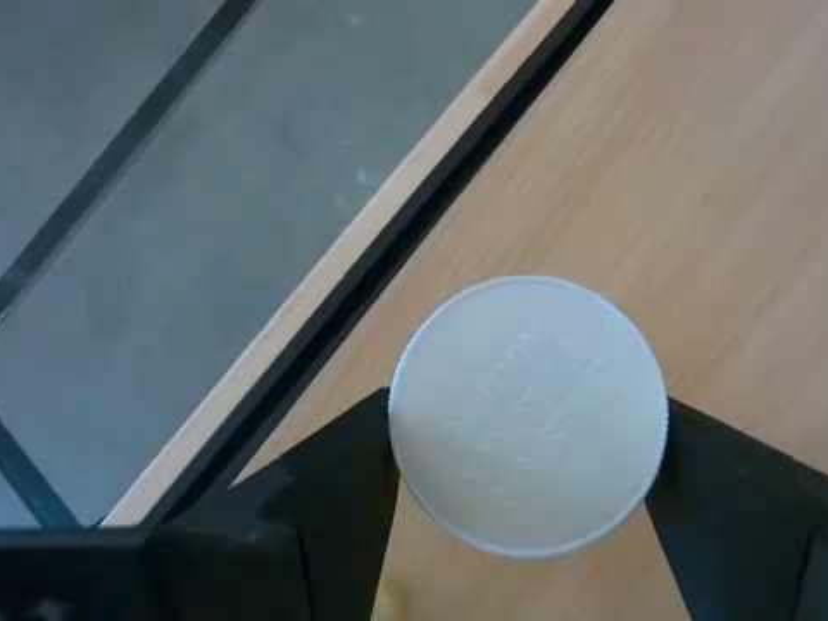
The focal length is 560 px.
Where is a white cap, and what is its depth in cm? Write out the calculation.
Location: (411, 452)
Endpoints: (528, 276), (528, 558)
Size in the image = 558 − 276 = 282 px
Actual size ≈ 4.2 cm
Distance from the camera = focal length × actual size / size in the image = 560 × 4.2 / 282 = 8.3 cm
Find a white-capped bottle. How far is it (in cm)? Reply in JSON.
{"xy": [526, 414], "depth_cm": 8.4}
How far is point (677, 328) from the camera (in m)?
0.145
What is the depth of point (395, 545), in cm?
15.3
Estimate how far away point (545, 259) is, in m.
0.152
